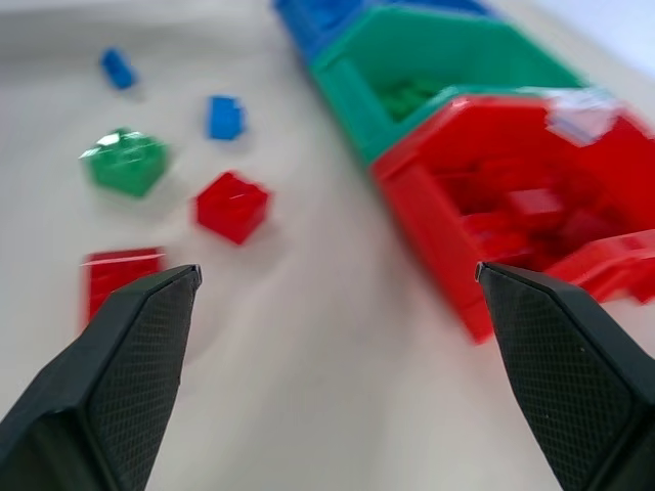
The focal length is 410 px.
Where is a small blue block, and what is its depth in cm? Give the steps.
Location: (226, 113)
Opposite edges: (226, 96), (226, 139)
Size in pixels = 139 - 96 = 43 px
Physical size ~ 3.0 cm
Depth = focal length * physical size / size in pixels = 410 * 3.0 / 43 = 28.6 cm
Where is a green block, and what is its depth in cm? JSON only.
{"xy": [128, 161], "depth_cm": 22.1}
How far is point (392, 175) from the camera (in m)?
0.235
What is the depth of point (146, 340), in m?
0.071
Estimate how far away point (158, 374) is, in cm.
7.6
